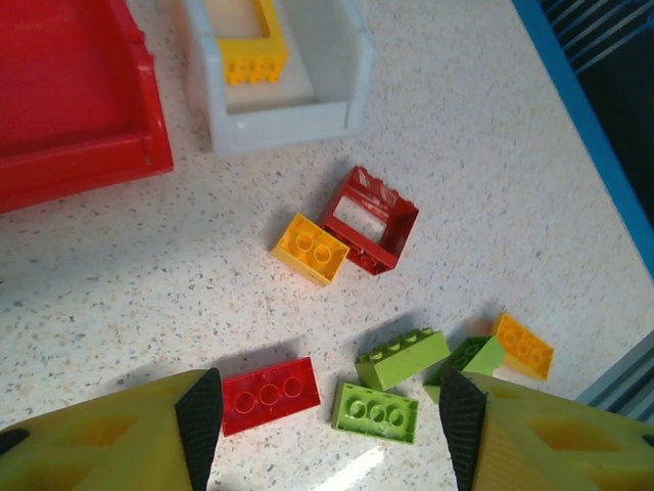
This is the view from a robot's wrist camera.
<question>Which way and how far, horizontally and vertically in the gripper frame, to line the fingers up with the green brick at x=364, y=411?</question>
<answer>Right: 2.3cm / down: 16.1cm</answer>
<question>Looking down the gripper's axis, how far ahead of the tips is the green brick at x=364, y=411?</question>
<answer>13.1cm</answer>
